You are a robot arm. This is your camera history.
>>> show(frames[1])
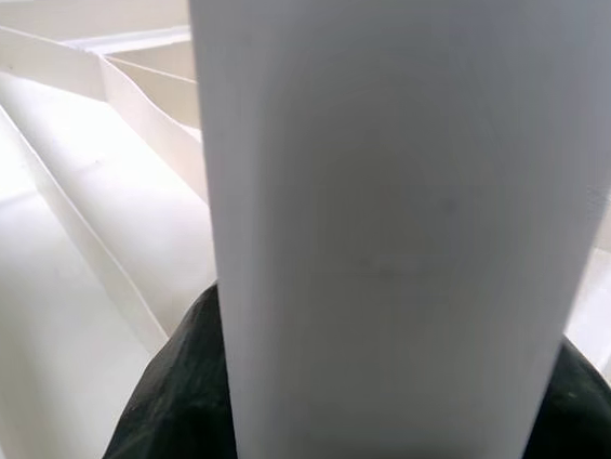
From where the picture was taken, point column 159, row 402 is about 5.9 cm away.
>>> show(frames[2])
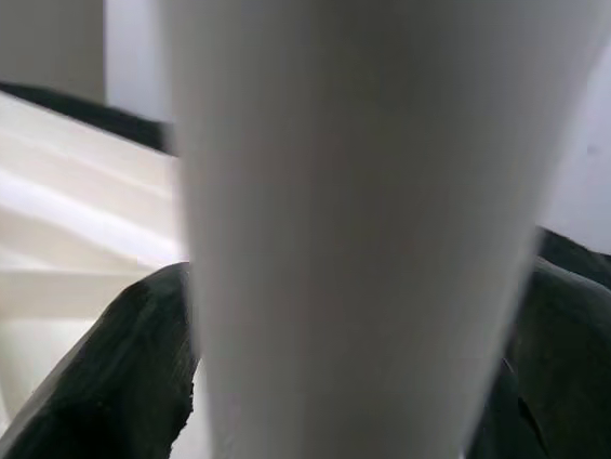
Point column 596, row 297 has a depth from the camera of 6.8 cm.
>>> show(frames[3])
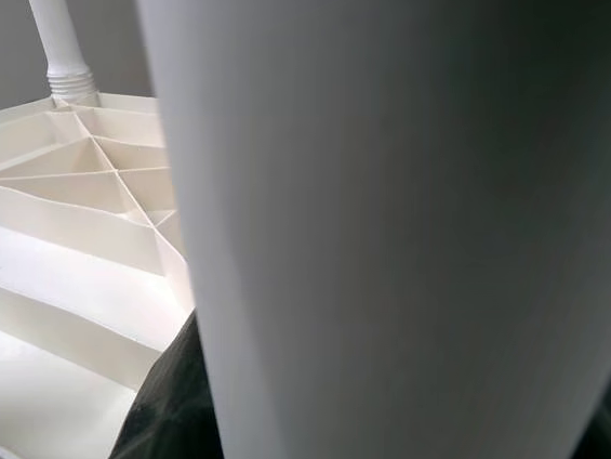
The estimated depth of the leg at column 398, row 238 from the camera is 4.9 cm.
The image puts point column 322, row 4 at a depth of 4.2 cm.
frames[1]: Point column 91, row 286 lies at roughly 17.4 cm from the camera.
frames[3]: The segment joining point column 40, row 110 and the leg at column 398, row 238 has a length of 49.9 cm.
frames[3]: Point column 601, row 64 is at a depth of 4.0 cm.
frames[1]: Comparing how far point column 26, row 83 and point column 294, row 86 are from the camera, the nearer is point column 294, row 86.
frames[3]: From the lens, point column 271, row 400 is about 6.1 cm away.
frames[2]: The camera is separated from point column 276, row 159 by 6.4 cm.
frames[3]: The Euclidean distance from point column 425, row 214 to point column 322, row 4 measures 2.4 cm.
